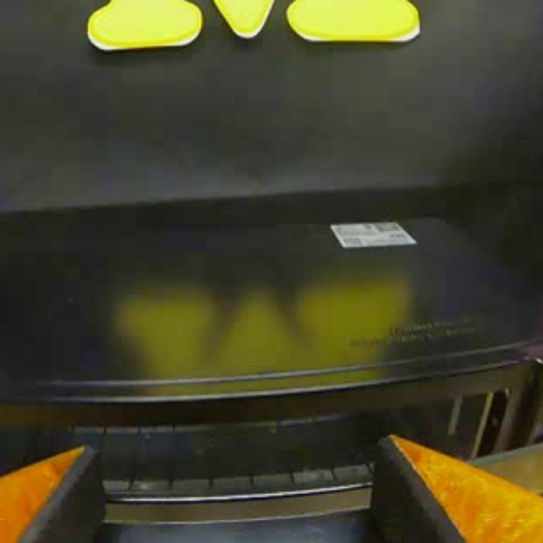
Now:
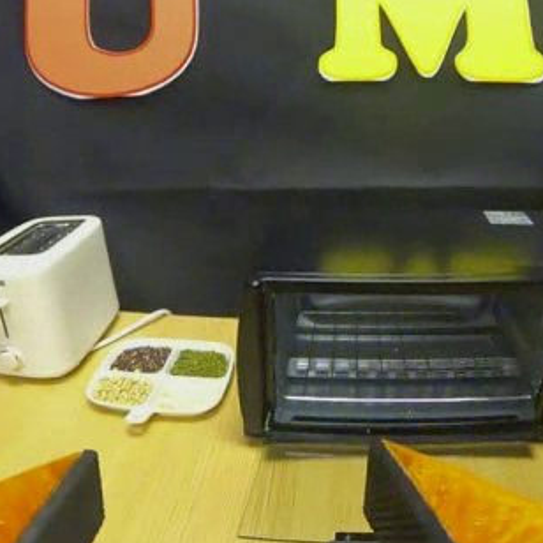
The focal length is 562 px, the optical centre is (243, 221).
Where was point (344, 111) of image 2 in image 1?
[130, 94]
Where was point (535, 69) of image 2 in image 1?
[401, 23]
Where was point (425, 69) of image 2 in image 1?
[244, 27]
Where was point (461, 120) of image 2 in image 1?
[300, 98]
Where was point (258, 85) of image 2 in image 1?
[9, 64]
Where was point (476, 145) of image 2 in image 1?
[324, 131]
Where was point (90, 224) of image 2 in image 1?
out of view
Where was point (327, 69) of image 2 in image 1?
[100, 34]
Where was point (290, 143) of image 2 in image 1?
[47, 143]
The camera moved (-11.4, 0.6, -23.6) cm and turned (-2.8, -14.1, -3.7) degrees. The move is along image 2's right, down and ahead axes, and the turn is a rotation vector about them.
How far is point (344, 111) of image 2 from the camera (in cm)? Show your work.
Same point in image 1: (130, 94)
Lens distortion: too large to triangulate
Depth ~ 74.2 cm
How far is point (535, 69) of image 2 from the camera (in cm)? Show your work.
Same point in image 1: (401, 23)
Lens distortion: too large to triangulate
Depth ~ 69.6 cm
